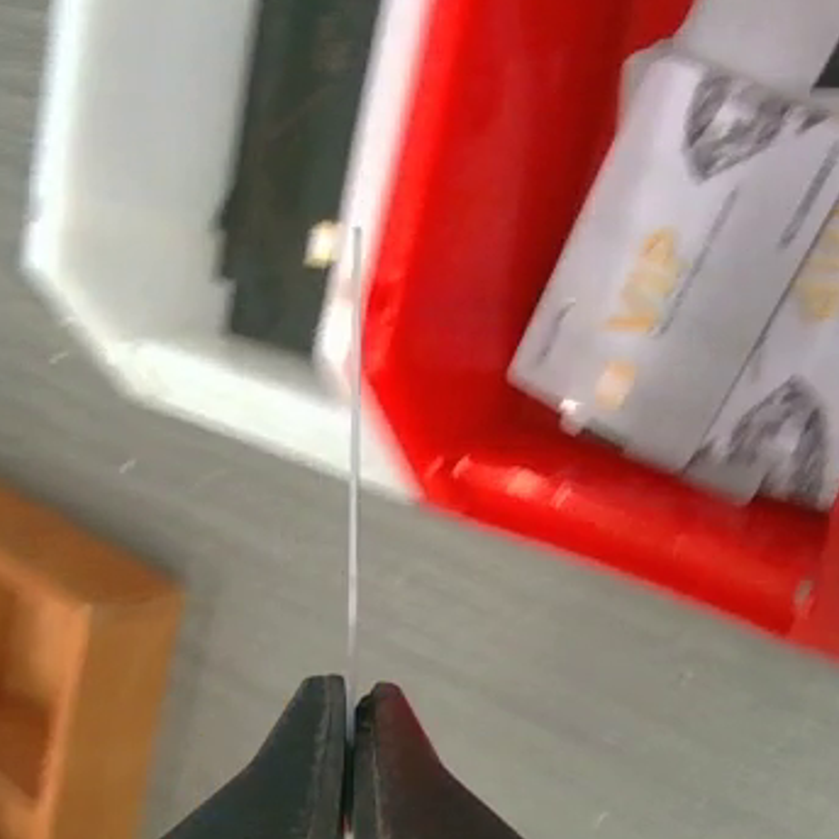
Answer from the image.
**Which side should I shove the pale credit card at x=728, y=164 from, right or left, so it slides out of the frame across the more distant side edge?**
right

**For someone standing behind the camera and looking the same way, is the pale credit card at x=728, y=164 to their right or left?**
right

